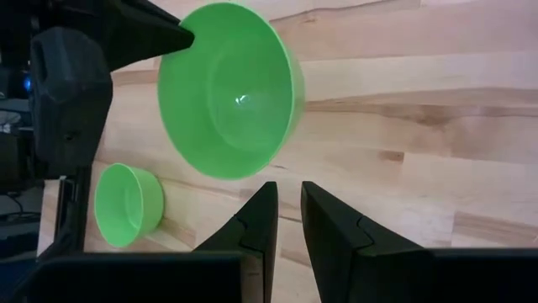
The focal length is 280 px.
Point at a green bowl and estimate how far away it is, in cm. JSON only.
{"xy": [129, 200], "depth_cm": 43.6}
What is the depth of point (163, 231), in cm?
40.6
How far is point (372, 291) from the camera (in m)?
0.053
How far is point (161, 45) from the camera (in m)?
0.188
